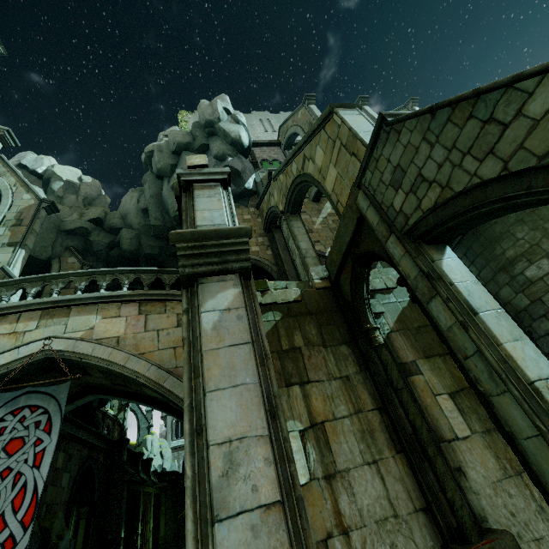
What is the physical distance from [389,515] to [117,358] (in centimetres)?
719

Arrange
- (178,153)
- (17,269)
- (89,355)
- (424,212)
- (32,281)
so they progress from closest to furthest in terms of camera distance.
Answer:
(424,212) < (89,355) < (32,281) < (17,269) < (178,153)

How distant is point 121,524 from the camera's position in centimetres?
1944

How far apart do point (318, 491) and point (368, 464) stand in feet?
3.93

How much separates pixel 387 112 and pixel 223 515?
650 cm

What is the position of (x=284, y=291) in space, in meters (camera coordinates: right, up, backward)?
(0.30, -0.51, -8.34)

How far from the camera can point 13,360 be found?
7.16 meters

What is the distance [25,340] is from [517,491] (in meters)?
12.4

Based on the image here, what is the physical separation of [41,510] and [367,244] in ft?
63.7

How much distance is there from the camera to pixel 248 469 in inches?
81.8

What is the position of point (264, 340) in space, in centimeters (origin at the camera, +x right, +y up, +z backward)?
(-11, -71, -296)

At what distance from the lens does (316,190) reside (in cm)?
1975

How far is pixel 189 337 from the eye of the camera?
291 centimetres

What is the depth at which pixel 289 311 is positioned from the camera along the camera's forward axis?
8.01 m

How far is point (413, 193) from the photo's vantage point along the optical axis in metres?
4.88

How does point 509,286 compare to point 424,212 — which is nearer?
point 424,212

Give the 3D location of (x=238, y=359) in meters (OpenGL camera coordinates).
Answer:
(-0.35, -0.81, -2.62)

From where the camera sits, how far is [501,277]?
7.91 metres

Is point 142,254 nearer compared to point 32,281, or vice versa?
point 32,281

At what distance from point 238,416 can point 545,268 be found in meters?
8.66

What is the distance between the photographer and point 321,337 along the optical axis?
757cm

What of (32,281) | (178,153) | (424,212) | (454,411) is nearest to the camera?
(424,212)

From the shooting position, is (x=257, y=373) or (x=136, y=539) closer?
(x=257, y=373)
